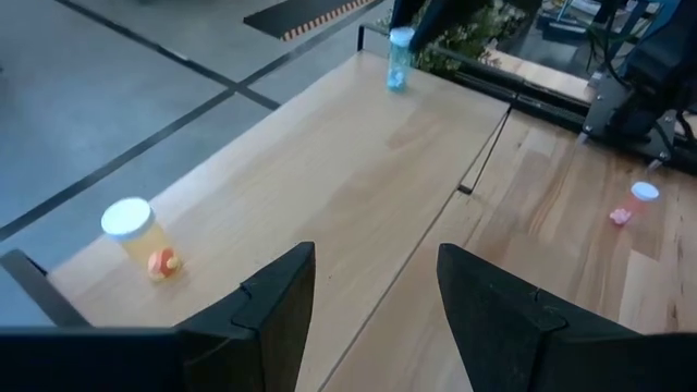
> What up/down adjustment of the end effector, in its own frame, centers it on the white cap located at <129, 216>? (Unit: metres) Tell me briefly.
Move 0.024 metres down.
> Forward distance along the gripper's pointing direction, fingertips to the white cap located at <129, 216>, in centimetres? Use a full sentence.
In the gripper's forward direction, the gap from the tips to the white cap located at <129, 216> measures 9.2 centimetres.
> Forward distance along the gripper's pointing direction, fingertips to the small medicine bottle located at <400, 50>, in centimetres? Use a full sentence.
In the gripper's forward direction, the gap from the tips to the small medicine bottle located at <400, 50> measures 28.9 centimetres.
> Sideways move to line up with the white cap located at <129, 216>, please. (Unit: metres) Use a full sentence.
To be in line with the white cap located at <129, 216>, the fingertips should slide 0.140 metres left.
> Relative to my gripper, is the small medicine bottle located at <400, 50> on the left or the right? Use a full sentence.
To bring the tool in line with the small medicine bottle located at <400, 50>, nudge it right.
